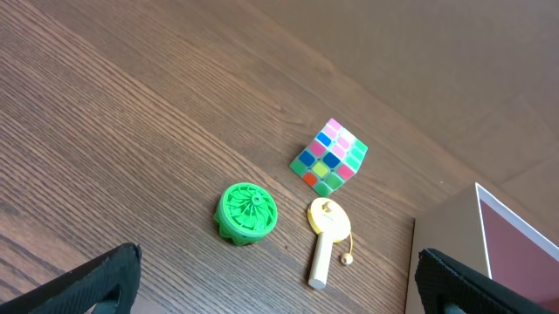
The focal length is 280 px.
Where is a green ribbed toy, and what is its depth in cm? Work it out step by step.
Position in the image: (245, 216)
Edges: (220, 199), (271, 230)
Size in pixels = √((271 - 220)² + (230 - 199)²) = 60 px
True size ≈ 4.9 cm
Depth = focal length × true size / size in pixels = 280 × 4.9 / 60 = 22.9 cm
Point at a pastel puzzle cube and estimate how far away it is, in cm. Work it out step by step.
Position in the image: (328, 161)
Edges: (309, 184), (352, 135)
Size in pixels = √((352 - 309)² + (184 - 135)²) = 65 px
True size ≈ 7.4 cm
Depth = focal length × true size / size in pixels = 280 × 7.4 / 65 = 31.9 cm
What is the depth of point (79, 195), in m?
0.204
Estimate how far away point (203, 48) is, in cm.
39.5
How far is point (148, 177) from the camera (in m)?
0.238
